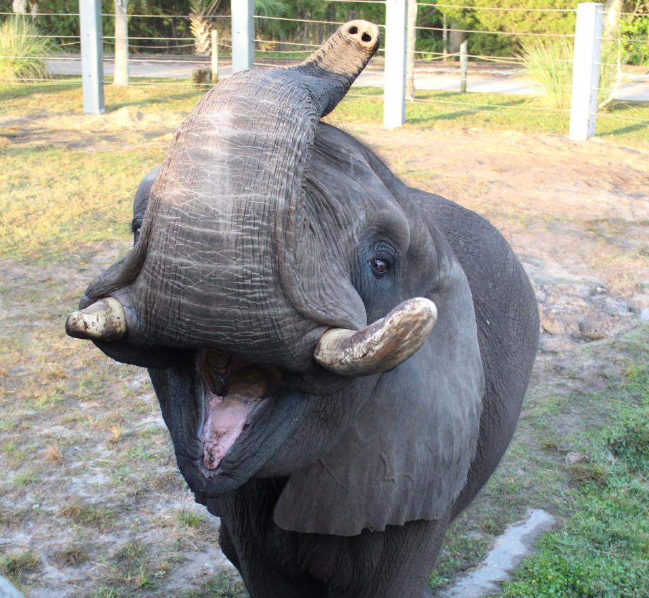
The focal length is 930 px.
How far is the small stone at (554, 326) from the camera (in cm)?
685.9
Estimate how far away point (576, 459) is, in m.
5.066
